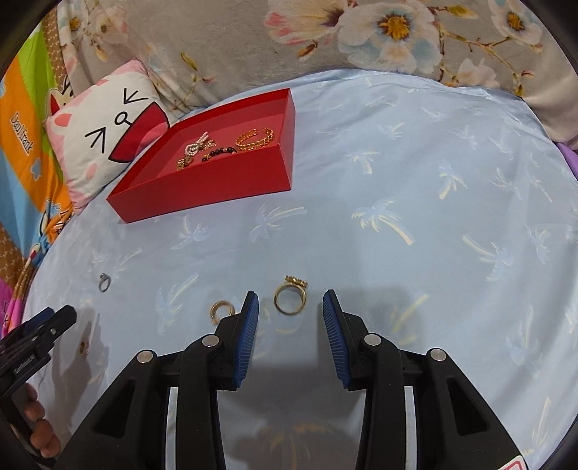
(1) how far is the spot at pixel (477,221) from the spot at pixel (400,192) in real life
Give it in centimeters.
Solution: 7.6 cm
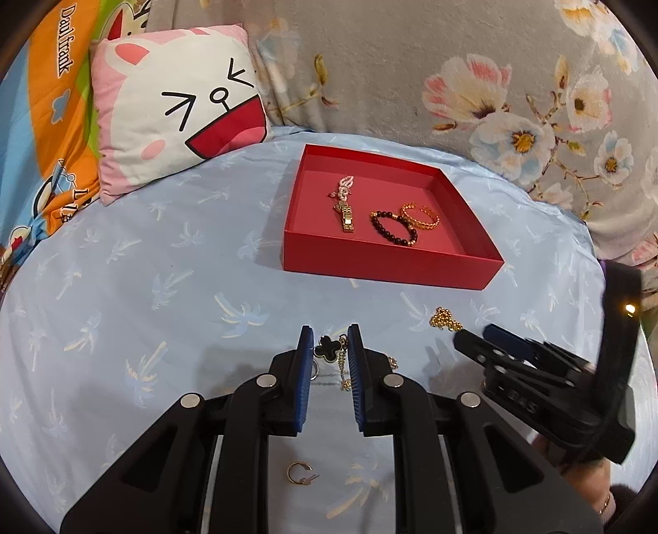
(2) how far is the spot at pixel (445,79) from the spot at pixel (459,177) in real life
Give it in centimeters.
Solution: 21.1 cm
